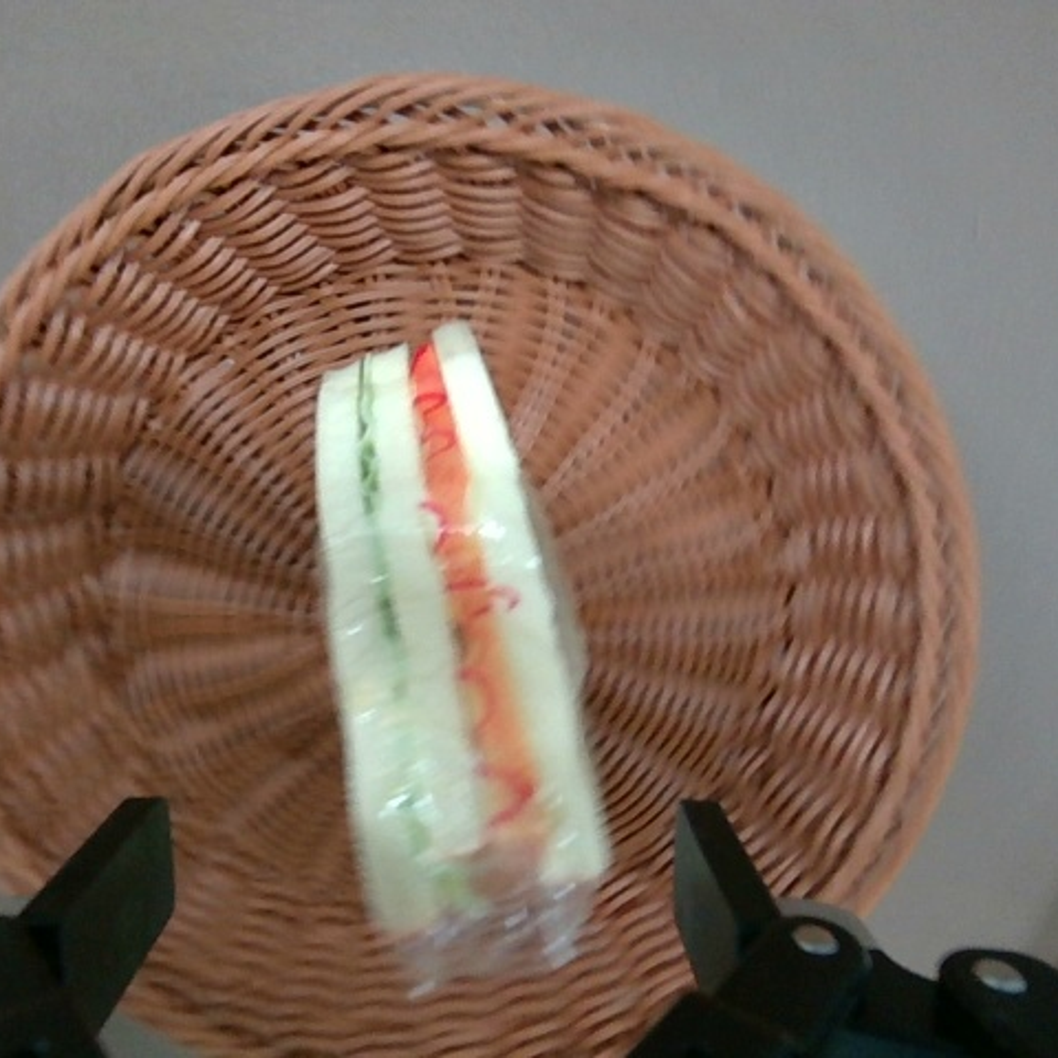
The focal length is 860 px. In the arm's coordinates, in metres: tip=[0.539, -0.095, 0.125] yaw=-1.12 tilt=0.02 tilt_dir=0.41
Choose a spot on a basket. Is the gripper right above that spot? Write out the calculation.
Basket: pixel (93, 397)
Where the gripper would land: (431, 801)
Offset right in the picture: about -0.103 m
Offset up in the picture: about 0.081 m
Picture right, in the arm's axes = (cos(yaw), sin(yaw)) = (cos(-1.12), sin(-1.12)) = (0.436, -0.900)
Picture up, in the arm's axes = (-sin(yaw), cos(yaw)) = (0.900, 0.436)
Move = offset right * picture right + offset up * picture up = -0.103 * (0.436, -0.900) + 0.081 * (0.900, 0.436) = (0.028, 0.128) m
Goal = tip + move = (0.539, -0.095) + (0.028, 0.128) = (0.567, 0.033) m
Length of the move = sqrt(0.028^2 + 0.128^2) = 0.131 m
Lined up (within 0.02 m)? 0.131 >= 0.02, so no
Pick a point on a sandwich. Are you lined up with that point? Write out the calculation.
Sandwich: pixel (455, 664)
Where the gripper would land: (431, 801)
Offset right in the picture: about 0.005 m
Offset up in the picture: about 0.023 m
Picture right, in the arm's axes = (cos(yaw), sin(yaw)) = (cos(-1.12), sin(-1.12)) = (0.436, -0.900)
Picture up, in the arm's axes = (-sin(yaw), cos(yaw)) = (0.900, 0.436)
Move = offset right * picture right + offset up * picture up = 0.005 * (0.436, -0.900) + 0.023 * (0.900, 0.436) = (0.023, 0.006) m
Goal = tip + move = (0.539, -0.095) + (0.023, 0.006) = (0.562, -0.089) m
Length of the move = sqrt(0.023^2 + 0.006^2) = 0.024 m
Lined up (within 0.02 m)? 0.024 >= 0.02, so no
